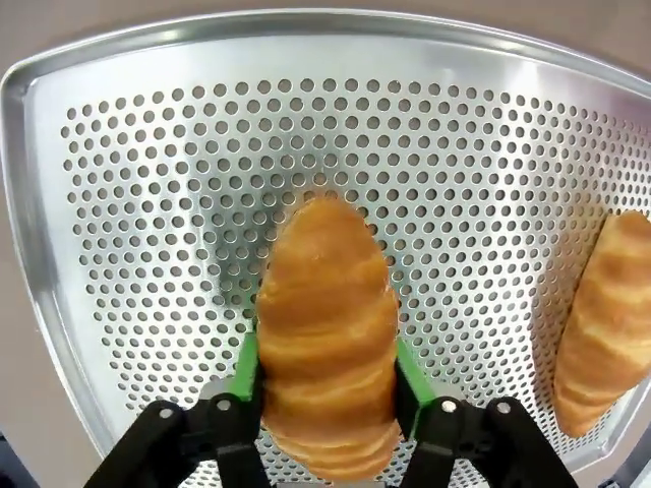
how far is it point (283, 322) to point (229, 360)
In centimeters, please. 6.3 cm
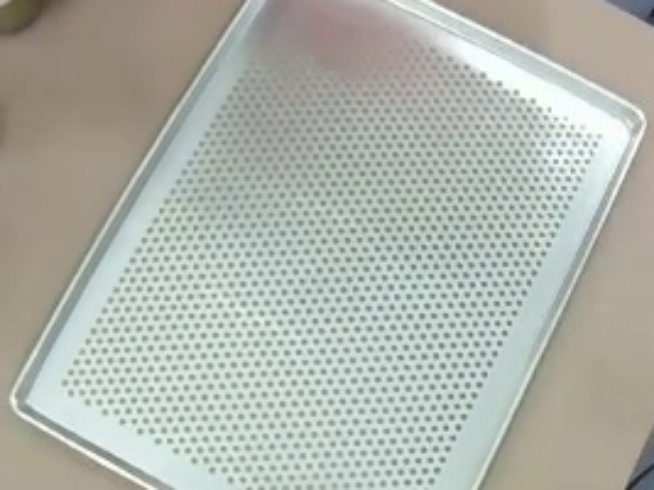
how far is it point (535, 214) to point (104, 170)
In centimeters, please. 31.2 cm
